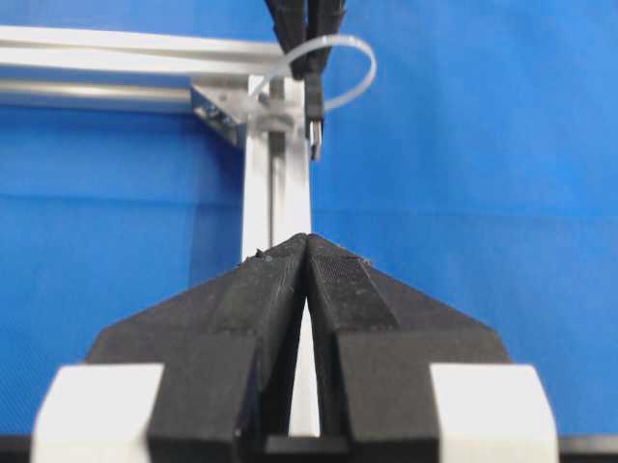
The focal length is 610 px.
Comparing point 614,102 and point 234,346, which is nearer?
point 234,346

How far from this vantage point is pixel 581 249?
0.312m

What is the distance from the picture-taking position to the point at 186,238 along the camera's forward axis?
285mm

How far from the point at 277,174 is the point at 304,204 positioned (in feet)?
0.089

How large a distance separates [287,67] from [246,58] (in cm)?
2.9

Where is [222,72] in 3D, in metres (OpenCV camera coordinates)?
(-0.039, -0.080, 0.315)

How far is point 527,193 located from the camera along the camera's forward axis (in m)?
0.330

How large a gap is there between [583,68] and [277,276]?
367 mm

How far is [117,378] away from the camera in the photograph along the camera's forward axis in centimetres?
6.6

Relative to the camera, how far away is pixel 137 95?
32.4 cm

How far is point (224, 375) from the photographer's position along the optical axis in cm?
6.7

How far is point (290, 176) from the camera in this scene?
0.919 feet

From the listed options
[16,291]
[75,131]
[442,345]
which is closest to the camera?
[442,345]

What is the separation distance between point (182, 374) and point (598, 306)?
0.275 meters

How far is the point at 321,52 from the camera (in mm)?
271

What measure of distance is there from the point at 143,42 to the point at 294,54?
100 millimetres

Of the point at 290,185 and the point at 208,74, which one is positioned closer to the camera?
the point at 290,185

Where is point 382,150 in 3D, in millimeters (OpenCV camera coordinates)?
(46, -42, 336)

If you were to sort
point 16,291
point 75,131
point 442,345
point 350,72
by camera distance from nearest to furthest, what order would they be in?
point 442,345
point 16,291
point 75,131
point 350,72

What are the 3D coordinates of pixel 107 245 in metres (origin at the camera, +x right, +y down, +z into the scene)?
(-0.084, 0.008, 0.272)

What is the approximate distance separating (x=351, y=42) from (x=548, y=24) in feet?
0.766

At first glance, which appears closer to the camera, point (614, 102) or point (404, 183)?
point (404, 183)

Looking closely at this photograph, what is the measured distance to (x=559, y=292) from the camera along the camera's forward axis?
0.966ft
